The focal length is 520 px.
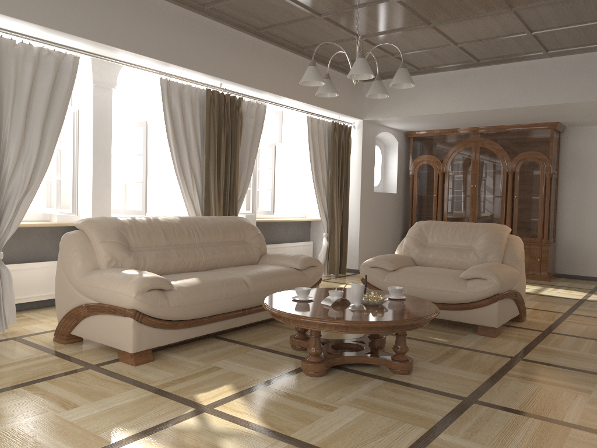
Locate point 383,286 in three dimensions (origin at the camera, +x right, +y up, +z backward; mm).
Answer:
(777, -570, -4703)

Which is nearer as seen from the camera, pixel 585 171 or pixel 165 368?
pixel 165 368

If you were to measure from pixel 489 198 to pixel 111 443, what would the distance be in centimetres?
707

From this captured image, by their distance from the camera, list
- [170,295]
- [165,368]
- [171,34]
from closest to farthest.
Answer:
1. [165,368]
2. [170,295]
3. [171,34]

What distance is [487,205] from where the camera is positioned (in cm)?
805

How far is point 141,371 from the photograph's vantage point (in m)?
3.12

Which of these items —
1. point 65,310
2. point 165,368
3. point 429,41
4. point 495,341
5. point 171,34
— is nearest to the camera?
point 165,368

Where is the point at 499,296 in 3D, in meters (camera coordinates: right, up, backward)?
(1.61, -0.58, -4.13)

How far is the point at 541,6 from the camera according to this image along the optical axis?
4.75 m

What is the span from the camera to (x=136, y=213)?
201 inches

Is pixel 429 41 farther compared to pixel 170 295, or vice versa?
pixel 429 41

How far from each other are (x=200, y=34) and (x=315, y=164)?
2.60 metres

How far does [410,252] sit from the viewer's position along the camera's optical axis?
515 cm

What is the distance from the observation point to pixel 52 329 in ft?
13.3

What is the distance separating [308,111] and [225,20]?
210 centimetres

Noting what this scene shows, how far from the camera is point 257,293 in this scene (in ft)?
13.3

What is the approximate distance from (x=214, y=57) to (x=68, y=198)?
6.57ft

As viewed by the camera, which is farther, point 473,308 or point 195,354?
point 473,308

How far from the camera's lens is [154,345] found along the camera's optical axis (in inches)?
132

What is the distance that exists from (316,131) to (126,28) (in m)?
3.16

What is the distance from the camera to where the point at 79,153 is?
5.08m

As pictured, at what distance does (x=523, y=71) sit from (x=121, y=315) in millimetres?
5544

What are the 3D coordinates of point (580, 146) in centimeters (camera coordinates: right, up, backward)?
(424, 116, -777)
